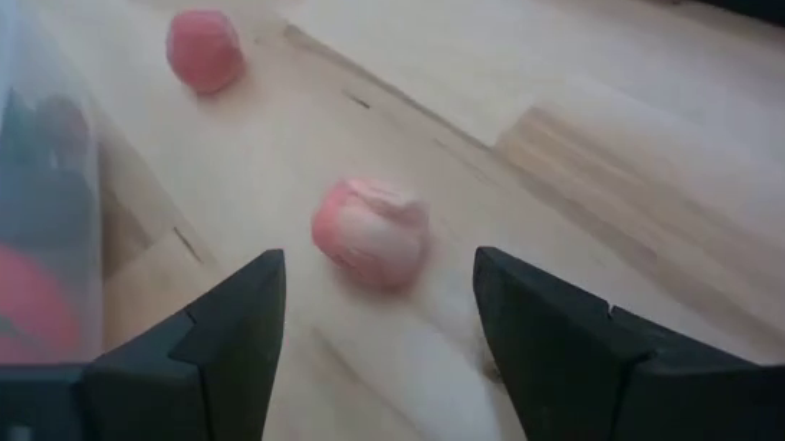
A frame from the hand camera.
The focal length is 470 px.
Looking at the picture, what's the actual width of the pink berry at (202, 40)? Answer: 1.2 inches
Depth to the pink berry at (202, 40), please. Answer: 7.3 inches
